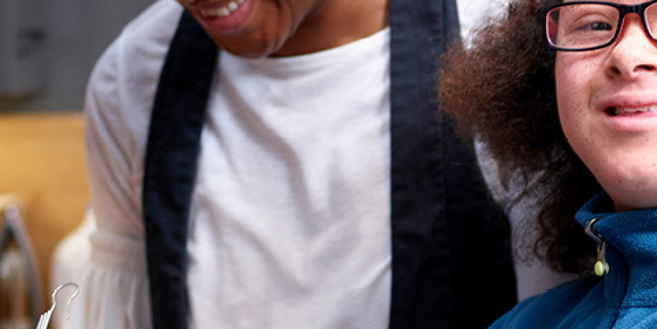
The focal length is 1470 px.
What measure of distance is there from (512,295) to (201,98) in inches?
13.5

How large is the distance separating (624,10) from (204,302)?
558 millimetres

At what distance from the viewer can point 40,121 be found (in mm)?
2830

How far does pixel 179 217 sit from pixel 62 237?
4.92 feet

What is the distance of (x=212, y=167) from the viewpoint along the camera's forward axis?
138 cm

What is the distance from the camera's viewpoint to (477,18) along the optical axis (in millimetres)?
1342

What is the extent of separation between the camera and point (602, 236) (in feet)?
3.29

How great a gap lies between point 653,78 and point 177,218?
57 cm

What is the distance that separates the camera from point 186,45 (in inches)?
55.4

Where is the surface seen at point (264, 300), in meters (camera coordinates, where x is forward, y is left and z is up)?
(1.34, 0.06, -0.12)

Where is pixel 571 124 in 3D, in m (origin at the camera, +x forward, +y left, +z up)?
(0.99, -0.16, 0.03)

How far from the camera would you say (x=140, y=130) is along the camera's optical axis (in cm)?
141

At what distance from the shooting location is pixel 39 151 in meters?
2.81

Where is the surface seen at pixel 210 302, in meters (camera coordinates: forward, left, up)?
(1.36, 0.11, -0.13)

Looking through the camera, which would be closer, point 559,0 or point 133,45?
point 559,0

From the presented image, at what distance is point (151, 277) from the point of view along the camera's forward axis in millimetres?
1396

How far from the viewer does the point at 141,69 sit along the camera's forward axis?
1.43 metres

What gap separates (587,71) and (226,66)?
50cm

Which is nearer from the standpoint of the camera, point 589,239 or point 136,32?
point 589,239

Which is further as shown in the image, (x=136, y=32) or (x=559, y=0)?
(x=136, y=32)

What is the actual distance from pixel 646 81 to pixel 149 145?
587 millimetres
